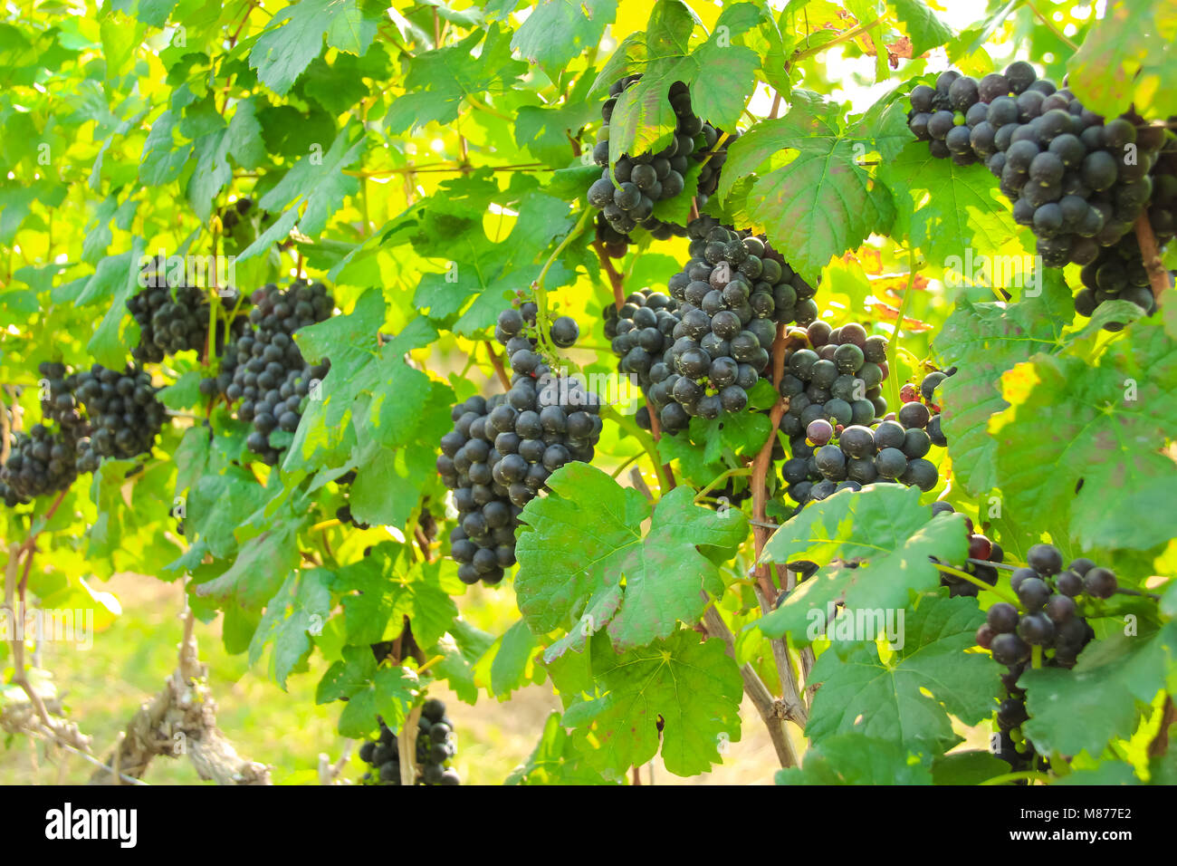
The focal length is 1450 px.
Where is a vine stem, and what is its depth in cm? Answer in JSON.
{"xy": [764, 466], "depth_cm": 87.1}
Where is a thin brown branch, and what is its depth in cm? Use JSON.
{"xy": [1152, 255], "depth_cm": 71.4}
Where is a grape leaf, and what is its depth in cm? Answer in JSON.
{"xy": [612, 553], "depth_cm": 83.7}
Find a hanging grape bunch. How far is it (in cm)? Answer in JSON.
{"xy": [512, 446], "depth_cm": 88.3}
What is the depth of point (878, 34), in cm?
90.4
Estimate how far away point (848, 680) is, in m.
0.75
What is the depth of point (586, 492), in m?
0.84
